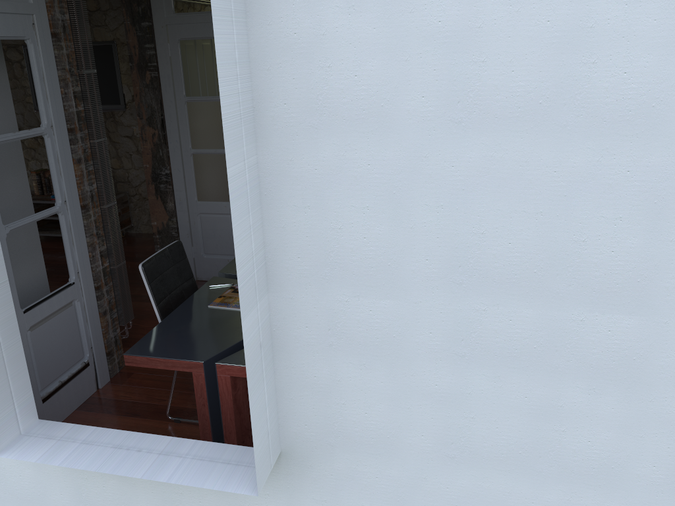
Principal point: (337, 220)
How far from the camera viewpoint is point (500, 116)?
1466 millimetres

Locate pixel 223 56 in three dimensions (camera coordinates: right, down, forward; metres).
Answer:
(-0.28, -0.40, 1.42)

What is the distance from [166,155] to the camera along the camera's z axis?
4.96 metres

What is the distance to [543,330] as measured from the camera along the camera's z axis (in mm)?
1600

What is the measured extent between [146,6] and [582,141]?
412cm

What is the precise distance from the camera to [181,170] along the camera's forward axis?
4.95 metres

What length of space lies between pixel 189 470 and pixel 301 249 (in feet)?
2.69

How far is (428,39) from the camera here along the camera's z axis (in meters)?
1.45

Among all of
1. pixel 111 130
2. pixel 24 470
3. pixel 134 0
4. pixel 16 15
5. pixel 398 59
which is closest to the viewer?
pixel 398 59

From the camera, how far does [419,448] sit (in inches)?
71.0

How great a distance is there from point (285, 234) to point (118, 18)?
5.24 meters

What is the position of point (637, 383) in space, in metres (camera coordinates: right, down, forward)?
(0.81, 0.44, 1.58)

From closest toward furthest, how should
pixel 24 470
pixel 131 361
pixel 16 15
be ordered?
pixel 24 470, pixel 131 361, pixel 16 15

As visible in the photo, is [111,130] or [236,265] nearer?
[236,265]

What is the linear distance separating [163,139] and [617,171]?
4143 millimetres

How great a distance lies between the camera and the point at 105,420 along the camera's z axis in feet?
10.8

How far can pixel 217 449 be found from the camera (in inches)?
76.9

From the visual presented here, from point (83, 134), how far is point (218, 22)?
2.31 metres

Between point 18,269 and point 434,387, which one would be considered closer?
point 434,387

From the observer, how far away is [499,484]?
1771 mm

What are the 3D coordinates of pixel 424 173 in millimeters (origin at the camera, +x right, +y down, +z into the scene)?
(231, -125, 1553)

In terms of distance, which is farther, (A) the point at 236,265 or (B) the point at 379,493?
(B) the point at 379,493

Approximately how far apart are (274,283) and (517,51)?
3.05 ft
